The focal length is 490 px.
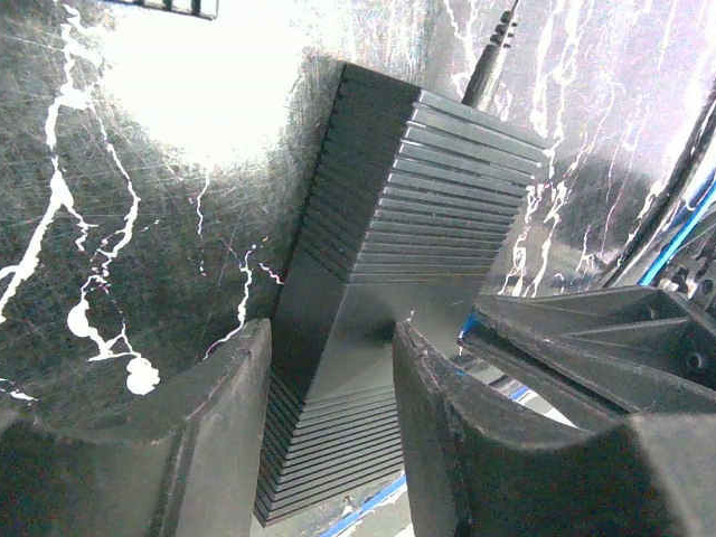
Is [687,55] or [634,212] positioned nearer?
[687,55]

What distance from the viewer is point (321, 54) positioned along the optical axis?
0.119m

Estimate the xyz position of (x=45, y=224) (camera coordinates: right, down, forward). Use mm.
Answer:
(-65, -9, 97)

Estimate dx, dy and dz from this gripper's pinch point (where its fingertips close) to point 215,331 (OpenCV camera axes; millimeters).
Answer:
(-33, -1, -11)

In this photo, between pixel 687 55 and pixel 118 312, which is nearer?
pixel 118 312

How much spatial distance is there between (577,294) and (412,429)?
0.142 metres

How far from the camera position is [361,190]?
0.122m

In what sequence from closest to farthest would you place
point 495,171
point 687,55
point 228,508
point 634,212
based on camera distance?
1. point 228,508
2. point 495,171
3. point 687,55
4. point 634,212

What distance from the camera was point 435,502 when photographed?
67 mm

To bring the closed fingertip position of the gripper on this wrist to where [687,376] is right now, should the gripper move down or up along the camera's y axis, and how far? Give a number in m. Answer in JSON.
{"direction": "down", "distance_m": 0.019}

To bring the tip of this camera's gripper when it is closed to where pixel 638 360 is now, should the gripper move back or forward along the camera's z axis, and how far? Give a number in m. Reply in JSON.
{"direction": "forward", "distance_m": 0.029}

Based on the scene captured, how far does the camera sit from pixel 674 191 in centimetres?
32.4

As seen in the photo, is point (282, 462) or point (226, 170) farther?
point (282, 462)

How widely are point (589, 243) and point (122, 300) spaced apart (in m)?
0.248

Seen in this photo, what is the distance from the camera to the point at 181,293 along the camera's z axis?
0.125 meters

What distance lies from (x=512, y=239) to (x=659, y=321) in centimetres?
6.6

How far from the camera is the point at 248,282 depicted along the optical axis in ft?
0.452

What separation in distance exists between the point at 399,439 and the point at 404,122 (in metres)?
0.070

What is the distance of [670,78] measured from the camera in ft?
0.801

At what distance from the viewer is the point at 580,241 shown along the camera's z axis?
26.8 cm

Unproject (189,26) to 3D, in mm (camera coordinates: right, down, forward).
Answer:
(-34, -49, 97)

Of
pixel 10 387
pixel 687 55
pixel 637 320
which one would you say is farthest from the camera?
pixel 687 55

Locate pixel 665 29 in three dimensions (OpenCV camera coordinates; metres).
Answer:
(0.135, -0.105, 0.218)

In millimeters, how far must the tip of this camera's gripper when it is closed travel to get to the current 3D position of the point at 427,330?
33

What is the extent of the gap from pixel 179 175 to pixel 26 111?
3.2cm

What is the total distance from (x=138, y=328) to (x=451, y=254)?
0.297 ft

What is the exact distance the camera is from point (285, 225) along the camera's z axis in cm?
13.6
